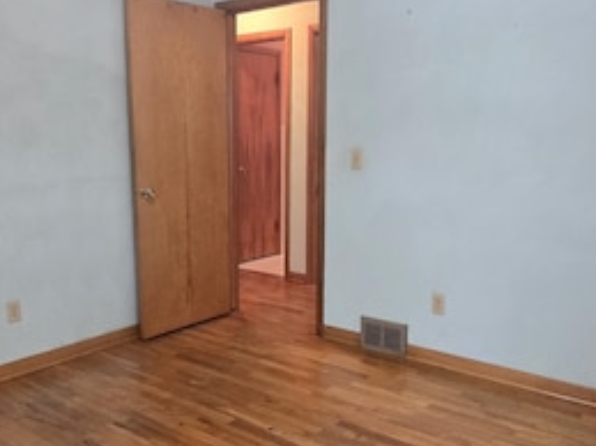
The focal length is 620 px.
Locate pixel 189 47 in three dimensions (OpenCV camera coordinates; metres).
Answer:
(-0.62, -0.99, 3.48)

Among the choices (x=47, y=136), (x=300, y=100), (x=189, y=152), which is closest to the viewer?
(x=47, y=136)

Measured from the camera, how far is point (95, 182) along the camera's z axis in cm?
320

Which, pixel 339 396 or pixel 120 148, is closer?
pixel 339 396

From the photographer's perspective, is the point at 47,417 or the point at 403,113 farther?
the point at 403,113

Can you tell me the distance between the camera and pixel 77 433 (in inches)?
93.1

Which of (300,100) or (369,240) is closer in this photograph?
(369,240)

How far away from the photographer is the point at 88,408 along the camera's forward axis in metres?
2.59

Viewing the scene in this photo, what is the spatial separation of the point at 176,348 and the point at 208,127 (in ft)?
4.26

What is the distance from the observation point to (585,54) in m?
2.55

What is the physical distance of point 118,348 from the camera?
3331mm

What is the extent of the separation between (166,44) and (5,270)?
4.79 feet

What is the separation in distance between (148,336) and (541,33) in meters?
2.50

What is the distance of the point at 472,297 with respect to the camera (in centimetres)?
297

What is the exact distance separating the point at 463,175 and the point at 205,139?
1.53 metres

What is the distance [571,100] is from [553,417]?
1308 millimetres

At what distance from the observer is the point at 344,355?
129 inches

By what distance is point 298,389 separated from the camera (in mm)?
2807

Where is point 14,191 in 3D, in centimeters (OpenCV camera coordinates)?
(-134, -15, 285)

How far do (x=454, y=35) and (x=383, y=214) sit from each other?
921 mm

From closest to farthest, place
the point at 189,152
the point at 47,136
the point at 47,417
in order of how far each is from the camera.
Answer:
the point at 47,417, the point at 47,136, the point at 189,152

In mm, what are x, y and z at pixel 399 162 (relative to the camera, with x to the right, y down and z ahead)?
(497, -301, 3098)

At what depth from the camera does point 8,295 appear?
2.87m
